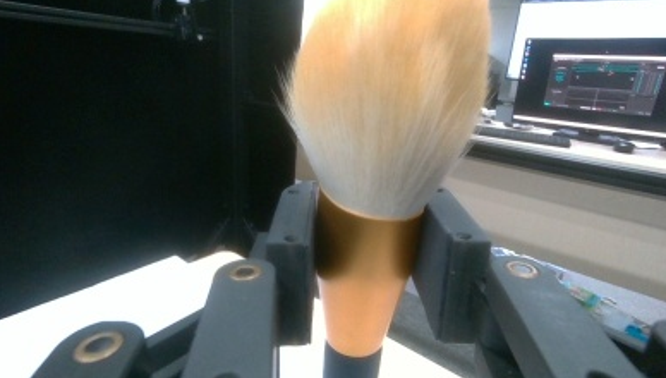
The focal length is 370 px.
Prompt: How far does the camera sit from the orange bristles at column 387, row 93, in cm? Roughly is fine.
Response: 7 cm

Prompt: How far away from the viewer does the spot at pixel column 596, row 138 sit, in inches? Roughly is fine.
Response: 59 in

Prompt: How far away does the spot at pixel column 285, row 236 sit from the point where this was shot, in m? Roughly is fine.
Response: 0.08 m

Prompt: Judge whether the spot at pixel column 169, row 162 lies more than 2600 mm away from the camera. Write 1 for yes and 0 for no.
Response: 0

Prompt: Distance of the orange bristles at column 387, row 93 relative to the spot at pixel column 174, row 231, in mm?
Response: 1480 mm

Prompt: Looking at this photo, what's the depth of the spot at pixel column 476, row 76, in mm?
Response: 69 mm

